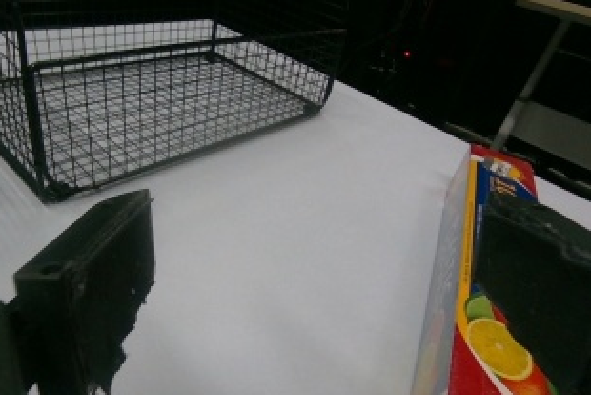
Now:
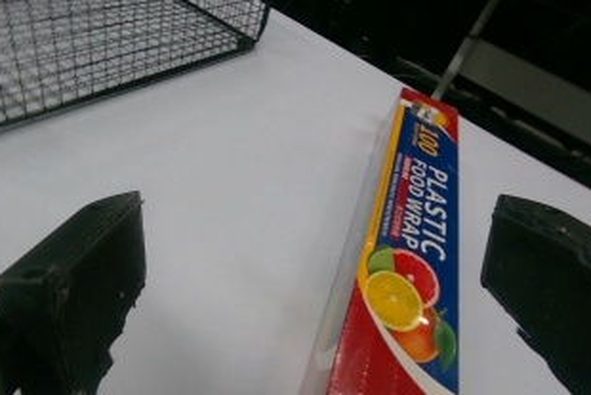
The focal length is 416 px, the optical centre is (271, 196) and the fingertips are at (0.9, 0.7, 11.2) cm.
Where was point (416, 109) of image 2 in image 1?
[488, 164]
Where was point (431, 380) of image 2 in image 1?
out of view
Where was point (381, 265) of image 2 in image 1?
[479, 312]
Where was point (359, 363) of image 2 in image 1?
out of view
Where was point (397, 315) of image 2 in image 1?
[505, 363]
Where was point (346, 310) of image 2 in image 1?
[450, 355]
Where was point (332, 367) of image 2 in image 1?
out of view
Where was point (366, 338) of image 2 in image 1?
[478, 385]
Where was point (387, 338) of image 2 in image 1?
[500, 386]
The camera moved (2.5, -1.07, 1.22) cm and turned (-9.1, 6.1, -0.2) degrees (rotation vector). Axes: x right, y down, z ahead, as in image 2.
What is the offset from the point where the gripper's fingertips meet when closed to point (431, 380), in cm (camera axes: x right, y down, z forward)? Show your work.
In image 1: out of view, so can't triangulate
Depth by eye ≈ 16.8 cm
Right of the camera = (x - centre x) × depth / focal length = (431 - 271) × 16.8 / 416 = 6.5 cm
Down from the camera = (y - centre y) × depth / focal length = (380 - 196) × 16.8 / 416 = 7.4 cm
From the fingertips = (right, down, depth) - fingertips = (6.5, 7.4, 16.8) - (0.9, 0.7, 11.2) = (5.6, 6.7, 5.6) cm
Between the fingers? no
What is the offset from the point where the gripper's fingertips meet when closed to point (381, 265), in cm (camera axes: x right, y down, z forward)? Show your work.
In image 1: (479, 312)
Lens distortion: small
Without the rotation = (479, 312) rotated by (9.1, -6.1, 0.2) degrees = (421, 240)
Shift in x = 421 - 381 = 40 px
Pixels from centre = 421 - 271 = 150 px
Depth = (focal length × move right - pixels from centre × move ahead) / shift = (416 × 2.5 - 150 × 1.22) / 40 = (1040 - 183) / 40 = 857 / 40 = 21.4 cm
Right of the camera = (x - centre x) × depth / focal length = (381 - 271) × 21.4 / 416 = 5.7 cm
Down from the camera = (y - centre y) × depth / focal length = (265 - 196) × 21.4 / 416 = 3.5 cm
From the fingertips = (right, down, depth) - fingertips = (5.7, 3.5, 21.4) - (0.9, 0.7, 11.2) = (4.8, 2.8, 10.2) cm
Between the fingers? no
